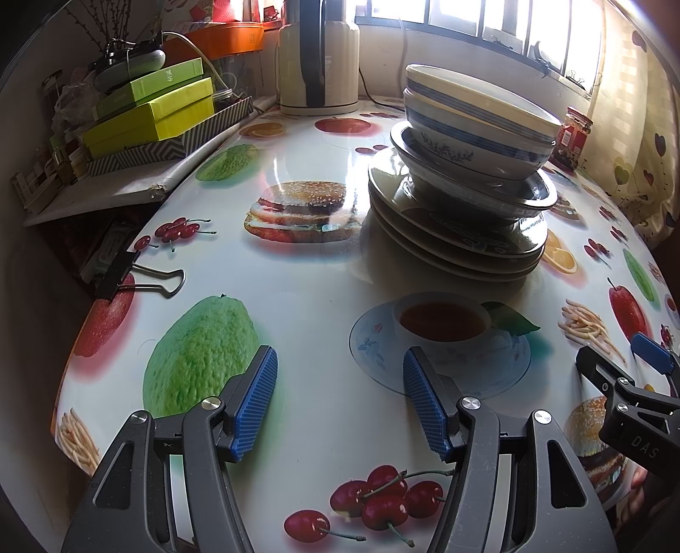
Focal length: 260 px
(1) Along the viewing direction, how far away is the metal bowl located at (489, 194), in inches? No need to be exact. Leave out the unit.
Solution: 4
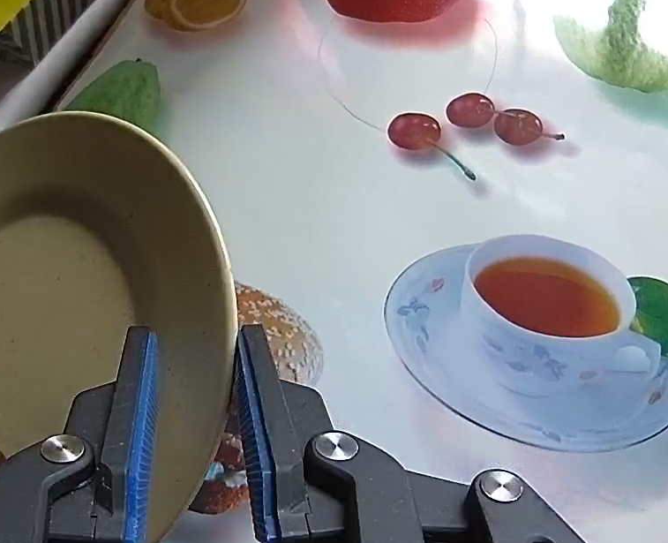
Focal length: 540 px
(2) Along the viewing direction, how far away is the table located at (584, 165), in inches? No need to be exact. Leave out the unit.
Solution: 7
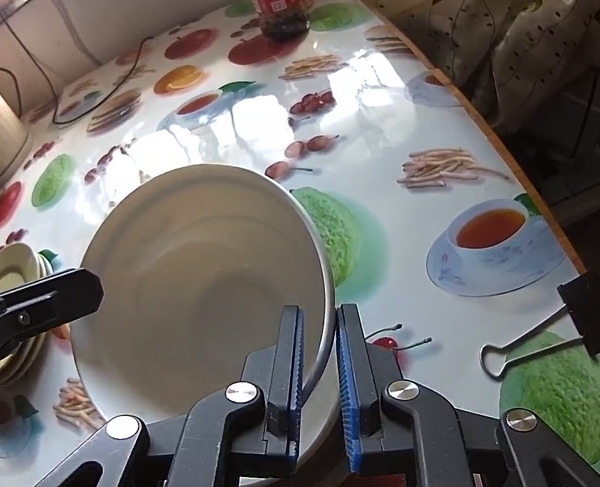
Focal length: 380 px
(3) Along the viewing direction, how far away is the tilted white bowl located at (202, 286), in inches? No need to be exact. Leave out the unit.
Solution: 6
